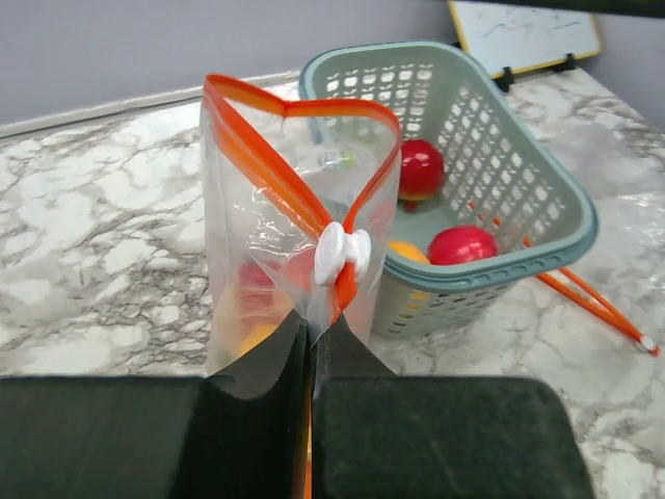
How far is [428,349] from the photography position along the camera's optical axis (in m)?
0.43

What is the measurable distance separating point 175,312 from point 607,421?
45.4 cm

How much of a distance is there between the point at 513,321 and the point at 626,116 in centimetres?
48.8

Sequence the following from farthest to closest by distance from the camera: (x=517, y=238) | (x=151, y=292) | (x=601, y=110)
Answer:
1. (x=601, y=110)
2. (x=151, y=292)
3. (x=517, y=238)

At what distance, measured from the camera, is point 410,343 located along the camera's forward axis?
0.43 metres

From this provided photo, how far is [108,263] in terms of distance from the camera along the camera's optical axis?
0.46 metres

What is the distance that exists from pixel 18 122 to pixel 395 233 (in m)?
0.56

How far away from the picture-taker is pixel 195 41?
1.970 feet

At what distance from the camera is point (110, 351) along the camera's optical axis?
404 millimetres

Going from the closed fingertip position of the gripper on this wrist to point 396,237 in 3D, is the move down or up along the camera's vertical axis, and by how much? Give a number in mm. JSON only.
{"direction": "up", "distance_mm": 40}

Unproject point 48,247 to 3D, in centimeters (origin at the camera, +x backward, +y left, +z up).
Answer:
(-46.5, 33.3, 0.8)

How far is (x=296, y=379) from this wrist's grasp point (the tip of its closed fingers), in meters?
0.07

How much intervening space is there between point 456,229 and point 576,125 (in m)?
0.41

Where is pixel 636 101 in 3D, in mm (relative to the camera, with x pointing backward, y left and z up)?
(-718, -535, 274)

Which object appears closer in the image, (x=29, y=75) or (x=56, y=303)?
(x=56, y=303)

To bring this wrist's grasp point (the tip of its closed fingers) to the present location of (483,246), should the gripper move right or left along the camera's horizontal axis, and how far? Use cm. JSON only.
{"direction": "right", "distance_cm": 15.3}

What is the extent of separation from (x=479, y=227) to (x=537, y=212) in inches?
3.73

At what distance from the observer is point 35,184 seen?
51.6 cm

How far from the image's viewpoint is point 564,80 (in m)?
0.73

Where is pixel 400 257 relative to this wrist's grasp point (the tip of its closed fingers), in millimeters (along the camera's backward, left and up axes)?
(-135, -52, 17)

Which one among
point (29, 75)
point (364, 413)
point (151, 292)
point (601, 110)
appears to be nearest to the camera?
point (364, 413)

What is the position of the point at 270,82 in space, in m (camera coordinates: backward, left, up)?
(-0.673, 0.109, 0.286)

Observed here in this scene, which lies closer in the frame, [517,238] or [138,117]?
[517,238]

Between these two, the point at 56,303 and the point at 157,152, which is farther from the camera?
the point at 157,152

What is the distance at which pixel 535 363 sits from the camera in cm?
42.9

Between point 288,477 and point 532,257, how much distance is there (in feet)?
0.87

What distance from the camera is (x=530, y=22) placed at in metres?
0.71
